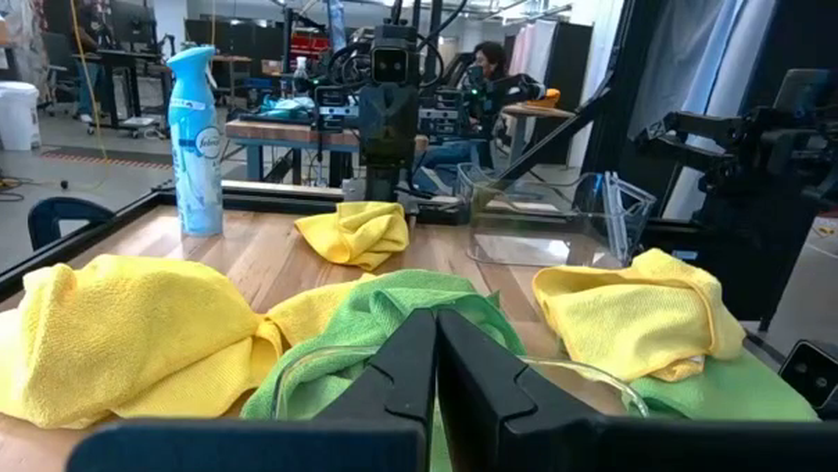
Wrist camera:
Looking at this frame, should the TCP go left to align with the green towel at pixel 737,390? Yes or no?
no
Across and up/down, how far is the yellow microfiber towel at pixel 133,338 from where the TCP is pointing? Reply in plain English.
To center the yellow microfiber towel at pixel 133,338 on the tool axis, the gripper moves 18.9cm left and 10.1cm down.
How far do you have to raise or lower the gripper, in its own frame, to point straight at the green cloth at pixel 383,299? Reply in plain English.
The gripper's vertical error to the green cloth at pixel 383,299, expressed in its own frame, is 9.9cm down.
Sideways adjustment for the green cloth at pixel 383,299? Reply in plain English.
The left-right offset of the green cloth at pixel 383,299 with respect to the end effector is 2.2cm left.
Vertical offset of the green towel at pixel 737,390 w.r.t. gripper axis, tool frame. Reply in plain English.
For the arm to point straight at the green towel at pixel 737,390, its up/down shift in the gripper's own frame is 17.1cm down.
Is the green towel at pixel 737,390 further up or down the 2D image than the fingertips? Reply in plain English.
The green towel at pixel 737,390 is further down in the 2D image.
